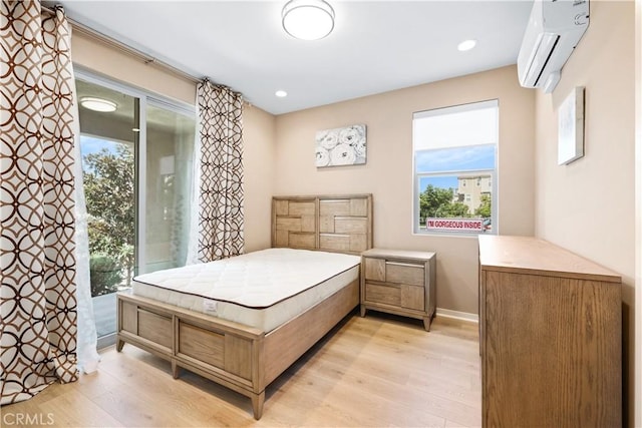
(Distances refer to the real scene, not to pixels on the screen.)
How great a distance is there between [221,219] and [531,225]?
3.23 metres

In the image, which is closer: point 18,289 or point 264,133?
point 18,289

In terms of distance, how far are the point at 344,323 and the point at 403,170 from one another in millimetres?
1844

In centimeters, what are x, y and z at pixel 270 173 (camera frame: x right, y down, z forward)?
(-77, -61, 406)

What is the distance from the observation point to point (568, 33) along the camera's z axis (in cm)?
137

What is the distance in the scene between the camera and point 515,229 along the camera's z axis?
2619 mm

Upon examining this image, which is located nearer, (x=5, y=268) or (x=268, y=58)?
(x=5, y=268)

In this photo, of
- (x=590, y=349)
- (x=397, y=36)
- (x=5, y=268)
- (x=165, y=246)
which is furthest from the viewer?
(x=165, y=246)

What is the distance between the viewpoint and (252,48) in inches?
93.6

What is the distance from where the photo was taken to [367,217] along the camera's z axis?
129 inches

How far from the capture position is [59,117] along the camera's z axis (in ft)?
6.23

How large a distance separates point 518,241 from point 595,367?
4.26ft

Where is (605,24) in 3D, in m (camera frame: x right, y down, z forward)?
(1.20, -0.80, 1.13)

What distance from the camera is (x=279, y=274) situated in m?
2.36

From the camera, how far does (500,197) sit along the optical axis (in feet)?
8.82

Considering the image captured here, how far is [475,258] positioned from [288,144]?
9.40 ft

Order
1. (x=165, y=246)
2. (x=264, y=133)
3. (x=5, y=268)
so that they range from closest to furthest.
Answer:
(x=5, y=268) → (x=165, y=246) → (x=264, y=133)

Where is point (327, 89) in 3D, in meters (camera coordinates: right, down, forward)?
(0.08, -1.50, 3.21)

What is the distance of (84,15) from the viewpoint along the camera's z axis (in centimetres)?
197

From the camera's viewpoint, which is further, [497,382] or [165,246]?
[165,246]

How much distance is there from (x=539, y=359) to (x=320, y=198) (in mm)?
2854

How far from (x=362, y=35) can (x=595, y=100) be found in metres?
1.62

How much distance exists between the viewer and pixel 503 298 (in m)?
1.06
